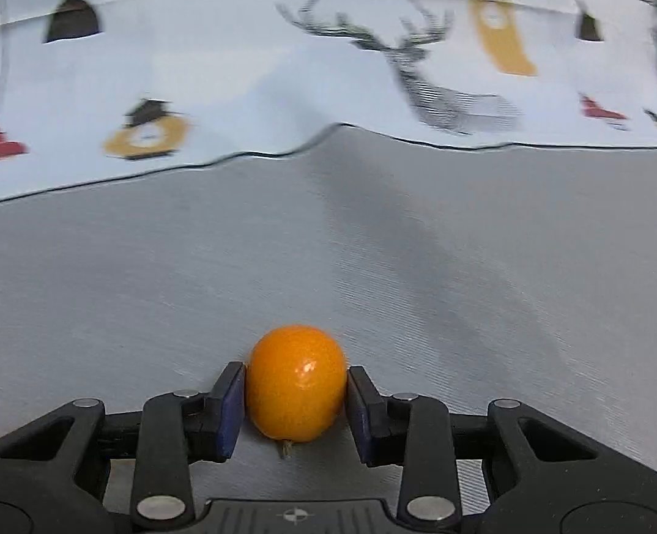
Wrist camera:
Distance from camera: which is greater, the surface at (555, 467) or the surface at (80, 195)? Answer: The surface at (80, 195).
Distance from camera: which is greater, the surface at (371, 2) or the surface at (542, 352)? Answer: The surface at (371, 2).
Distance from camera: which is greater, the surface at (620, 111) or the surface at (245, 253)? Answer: The surface at (620, 111).
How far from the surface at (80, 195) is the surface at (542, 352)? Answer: 25.9 cm.
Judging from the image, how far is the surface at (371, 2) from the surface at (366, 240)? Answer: 32.6 cm.
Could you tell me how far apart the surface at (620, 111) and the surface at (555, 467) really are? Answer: 55.8 cm.
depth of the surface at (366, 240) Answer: 22.6 cm.
